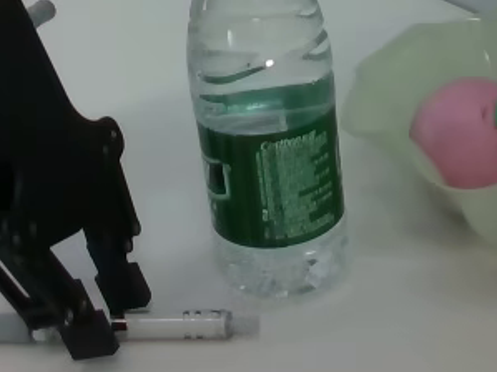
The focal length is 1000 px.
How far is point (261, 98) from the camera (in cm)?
39.6
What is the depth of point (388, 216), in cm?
49.1
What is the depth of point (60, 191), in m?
0.374
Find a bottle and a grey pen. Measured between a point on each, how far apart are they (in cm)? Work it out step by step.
Bottle: pixel (260, 50), depth ≈ 39.2 cm
Grey pen: pixel (193, 324), depth ≈ 41.5 cm
Difference across the image ≈ 11.6 cm
Depth difference = 41.5 - 39.2 = 2.3 cm
Straight-line distance = √(difference across the image² + depth difference²) = √(11.6² + 2.3²) = 11.8 cm
